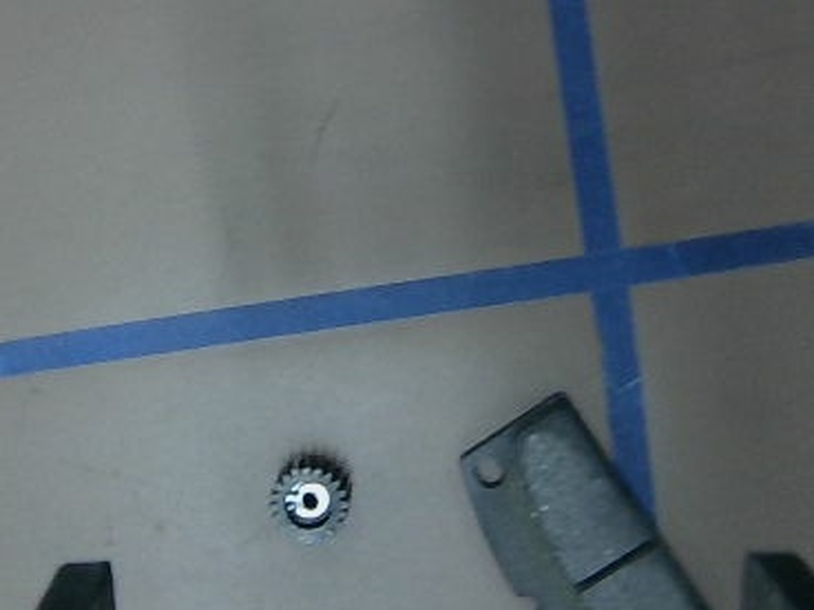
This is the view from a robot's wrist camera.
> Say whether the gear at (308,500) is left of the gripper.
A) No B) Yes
B) Yes
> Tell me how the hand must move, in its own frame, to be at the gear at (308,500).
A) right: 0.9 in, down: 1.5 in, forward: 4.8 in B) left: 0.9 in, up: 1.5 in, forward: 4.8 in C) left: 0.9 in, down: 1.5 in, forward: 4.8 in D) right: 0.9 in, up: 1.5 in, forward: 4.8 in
C) left: 0.9 in, down: 1.5 in, forward: 4.8 in
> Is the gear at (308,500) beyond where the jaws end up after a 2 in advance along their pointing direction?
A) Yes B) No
A) Yes
